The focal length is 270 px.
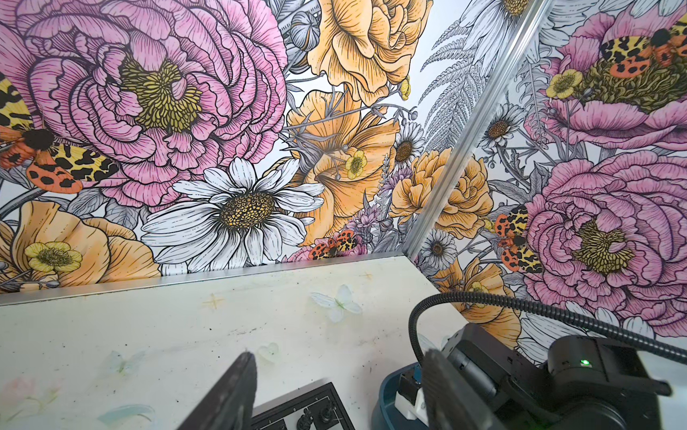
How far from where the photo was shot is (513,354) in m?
0.288

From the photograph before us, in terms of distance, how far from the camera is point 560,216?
2.040ft

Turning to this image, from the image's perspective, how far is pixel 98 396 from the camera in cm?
32.9

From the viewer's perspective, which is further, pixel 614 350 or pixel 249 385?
pixel 614 350

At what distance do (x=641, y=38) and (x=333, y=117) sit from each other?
0.605 meters

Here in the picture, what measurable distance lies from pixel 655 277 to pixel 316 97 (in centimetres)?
70.2

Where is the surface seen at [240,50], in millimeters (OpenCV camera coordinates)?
(-153, -228, 398)

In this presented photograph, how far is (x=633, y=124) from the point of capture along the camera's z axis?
530mm

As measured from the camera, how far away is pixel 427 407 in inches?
3.69

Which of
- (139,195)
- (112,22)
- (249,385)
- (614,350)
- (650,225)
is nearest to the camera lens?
(249,385)

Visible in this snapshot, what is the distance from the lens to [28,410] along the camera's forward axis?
0.298 m

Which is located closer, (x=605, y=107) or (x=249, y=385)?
(x=249, y=385)

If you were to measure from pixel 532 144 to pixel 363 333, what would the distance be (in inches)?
22.90

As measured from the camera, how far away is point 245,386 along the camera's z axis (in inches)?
2.94

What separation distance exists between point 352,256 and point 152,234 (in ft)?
1.629

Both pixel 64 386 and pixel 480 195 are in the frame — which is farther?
pixel 480 195

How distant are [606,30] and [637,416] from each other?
0.686 m

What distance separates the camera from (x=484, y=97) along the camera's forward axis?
0.727 m

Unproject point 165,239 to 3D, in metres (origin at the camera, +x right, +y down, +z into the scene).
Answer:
(-0.320, 0.040, 0.484)

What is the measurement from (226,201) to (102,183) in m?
0.176

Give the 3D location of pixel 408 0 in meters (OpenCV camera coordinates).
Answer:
(0.119, -0.367, 0.493)

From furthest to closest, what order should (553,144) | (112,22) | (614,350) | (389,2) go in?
(553,144) → (389,2) → (112,22) → (614,350)

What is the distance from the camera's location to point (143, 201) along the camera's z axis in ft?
1.423
